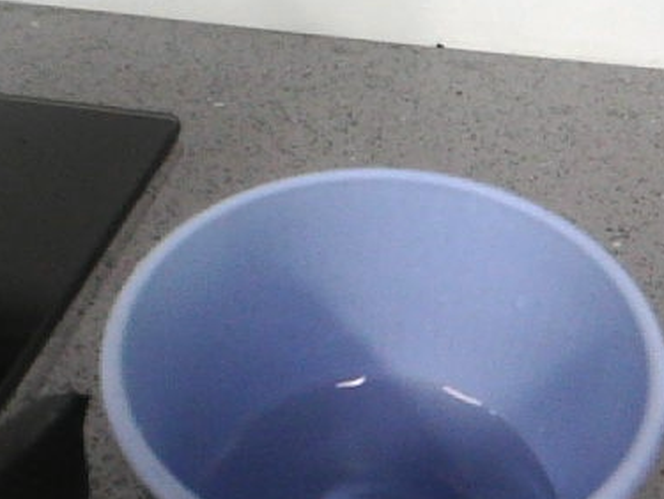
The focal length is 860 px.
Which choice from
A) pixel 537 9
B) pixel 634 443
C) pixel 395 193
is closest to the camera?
pixel 634 443

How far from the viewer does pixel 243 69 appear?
409 millimetres

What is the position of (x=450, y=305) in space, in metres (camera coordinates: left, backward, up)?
(-0.024, -0.172, -0.011)

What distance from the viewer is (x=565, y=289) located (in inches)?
6.06

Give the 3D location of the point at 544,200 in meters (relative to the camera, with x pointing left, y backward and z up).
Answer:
(-0.084, -0.337, 0.019)

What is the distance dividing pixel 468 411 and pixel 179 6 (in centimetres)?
32.6

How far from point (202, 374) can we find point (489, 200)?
0.061 m

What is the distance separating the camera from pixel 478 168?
0.353 meters

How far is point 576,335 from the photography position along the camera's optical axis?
15.3 cm

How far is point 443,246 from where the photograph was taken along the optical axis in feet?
0.549

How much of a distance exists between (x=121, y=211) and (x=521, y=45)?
21.7cm

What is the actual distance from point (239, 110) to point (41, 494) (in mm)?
300

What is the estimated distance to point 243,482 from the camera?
16.8cm

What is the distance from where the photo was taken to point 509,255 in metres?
0.161

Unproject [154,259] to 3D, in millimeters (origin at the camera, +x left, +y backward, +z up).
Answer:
(29, -144, -2)

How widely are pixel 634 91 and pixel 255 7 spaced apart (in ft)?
0.626

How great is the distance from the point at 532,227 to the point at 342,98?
0.246 m

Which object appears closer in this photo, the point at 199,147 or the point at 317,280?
the point at 317,280

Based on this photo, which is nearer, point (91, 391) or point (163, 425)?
point (163, 425)

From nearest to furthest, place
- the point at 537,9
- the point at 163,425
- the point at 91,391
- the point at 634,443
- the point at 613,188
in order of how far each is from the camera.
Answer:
the point at 634,443, the point at 163,425, the point at 91,391, the point at 613,188, the point at 537,9

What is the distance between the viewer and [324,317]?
176mm

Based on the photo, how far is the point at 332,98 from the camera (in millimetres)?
392

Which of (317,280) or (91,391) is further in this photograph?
(91,391)
